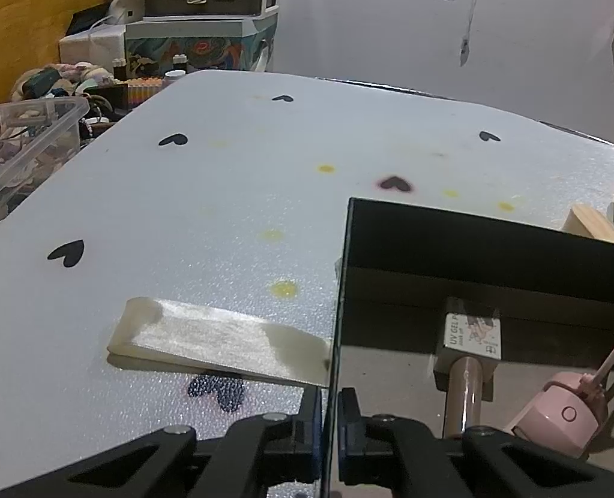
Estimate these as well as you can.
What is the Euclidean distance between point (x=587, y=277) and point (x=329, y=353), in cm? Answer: Roughly 16.0 cm in a straight line.
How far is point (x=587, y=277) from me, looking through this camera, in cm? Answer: 22.9 cm or so.
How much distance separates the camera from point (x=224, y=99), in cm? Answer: 52.2 cm from the camera.
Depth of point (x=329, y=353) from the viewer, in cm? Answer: Roughly 22.9 cm.
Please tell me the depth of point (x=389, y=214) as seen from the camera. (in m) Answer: Roughly 0.225 m.
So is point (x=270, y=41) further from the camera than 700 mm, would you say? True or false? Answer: true
